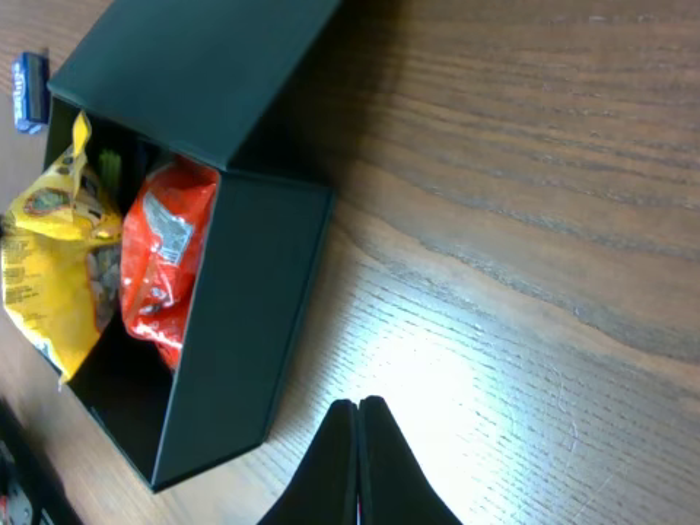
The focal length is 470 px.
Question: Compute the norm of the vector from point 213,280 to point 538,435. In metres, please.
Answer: The distance is about 0.167 m.

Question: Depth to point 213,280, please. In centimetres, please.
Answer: Around 23.2 cm.

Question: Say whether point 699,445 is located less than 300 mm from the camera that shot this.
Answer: yes

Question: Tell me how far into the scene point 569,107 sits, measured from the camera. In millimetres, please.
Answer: It's roughly 198 mm from the lens.

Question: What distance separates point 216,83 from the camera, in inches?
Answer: Close to 9.3 in.

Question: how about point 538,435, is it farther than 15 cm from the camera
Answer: yes

